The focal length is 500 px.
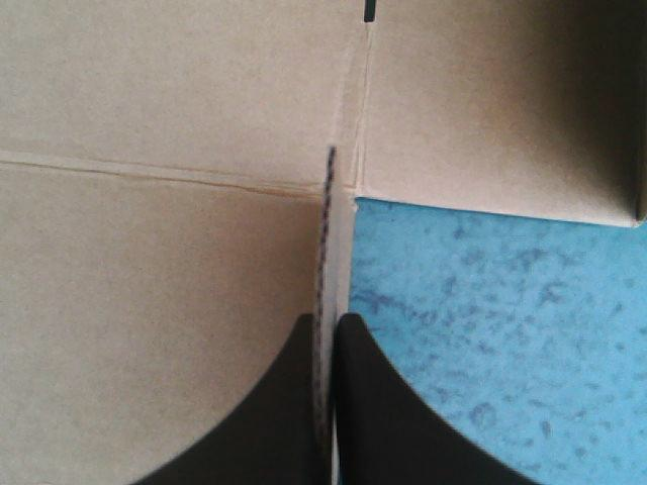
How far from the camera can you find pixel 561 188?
0.600 ft

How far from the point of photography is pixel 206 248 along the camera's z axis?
0.556 feet

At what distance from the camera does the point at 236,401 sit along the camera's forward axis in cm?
17.0

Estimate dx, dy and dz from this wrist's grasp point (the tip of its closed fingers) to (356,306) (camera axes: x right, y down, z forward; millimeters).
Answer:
(11, -1, 54)

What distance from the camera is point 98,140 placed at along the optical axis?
0.543ft

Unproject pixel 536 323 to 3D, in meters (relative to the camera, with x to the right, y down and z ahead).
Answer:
(0.078, 0.038, 0.183)

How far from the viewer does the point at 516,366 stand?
18.3 centimetres

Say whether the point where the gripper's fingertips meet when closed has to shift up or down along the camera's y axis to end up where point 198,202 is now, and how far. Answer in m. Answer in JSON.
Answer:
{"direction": "up", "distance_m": 0.038}

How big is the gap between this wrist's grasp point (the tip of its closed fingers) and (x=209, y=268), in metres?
0.063

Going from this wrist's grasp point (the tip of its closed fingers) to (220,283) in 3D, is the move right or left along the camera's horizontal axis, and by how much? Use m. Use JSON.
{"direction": "left", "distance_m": 0.036}

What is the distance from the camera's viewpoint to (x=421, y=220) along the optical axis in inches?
7.04

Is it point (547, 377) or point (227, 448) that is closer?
point (227, 448)

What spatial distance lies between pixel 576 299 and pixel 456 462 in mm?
144

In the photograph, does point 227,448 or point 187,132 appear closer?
point 227,448

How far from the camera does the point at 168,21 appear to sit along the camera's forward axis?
168mm

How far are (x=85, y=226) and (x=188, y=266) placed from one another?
0.035m

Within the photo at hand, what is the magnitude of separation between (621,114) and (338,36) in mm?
107

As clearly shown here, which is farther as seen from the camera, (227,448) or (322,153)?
(322,153)

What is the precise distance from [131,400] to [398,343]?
0.302ft

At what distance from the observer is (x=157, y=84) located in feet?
0.550

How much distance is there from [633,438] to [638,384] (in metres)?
0.020

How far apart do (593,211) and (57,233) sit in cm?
18.7

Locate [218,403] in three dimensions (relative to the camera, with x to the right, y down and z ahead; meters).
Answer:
(-0.035, 0.062, 0.170)

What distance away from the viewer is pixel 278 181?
0.565 ft

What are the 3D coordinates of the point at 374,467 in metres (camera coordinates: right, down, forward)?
(0.006, 0.031, 0.062)
